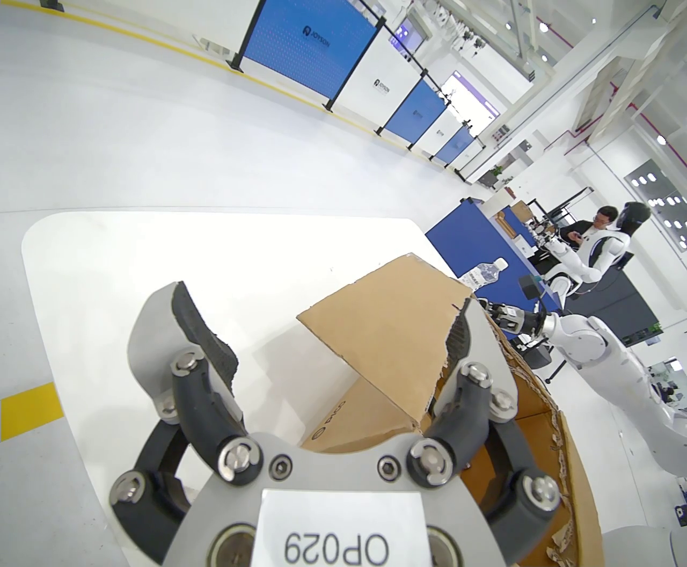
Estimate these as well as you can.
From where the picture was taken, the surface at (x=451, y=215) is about 1.17 meters away.
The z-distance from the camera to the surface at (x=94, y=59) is 1.28 meters.
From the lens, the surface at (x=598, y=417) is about 2.91 meters away.
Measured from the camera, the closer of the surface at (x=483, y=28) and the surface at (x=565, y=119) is the surface at (x=483, y=28).
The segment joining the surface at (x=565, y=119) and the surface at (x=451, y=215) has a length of 7.25 meters.
